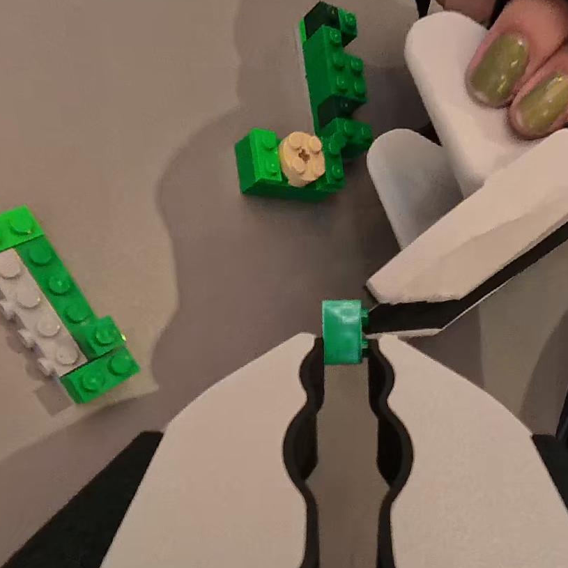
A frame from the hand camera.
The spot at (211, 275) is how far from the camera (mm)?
The distance between the lens and the spot at (211, 275) is 184 millimetres.

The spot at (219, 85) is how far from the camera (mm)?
The distance between the lens and the spot at (219, 85) is 203 millimetres.

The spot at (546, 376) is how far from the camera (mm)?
The distance between the lens and the spot at (546, 376) is 278 millimetres.

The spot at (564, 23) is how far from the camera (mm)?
The distance between the lens and the spot at (564, 23) is 135 millimetres.

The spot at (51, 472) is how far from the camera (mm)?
The distance between the lens and the spot at (51, 472) is 145 millimetres.

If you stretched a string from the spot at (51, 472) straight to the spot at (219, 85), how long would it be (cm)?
The distance from the spot at (51, 472) to the spot at (219, 85) is 13.2 centimetres.

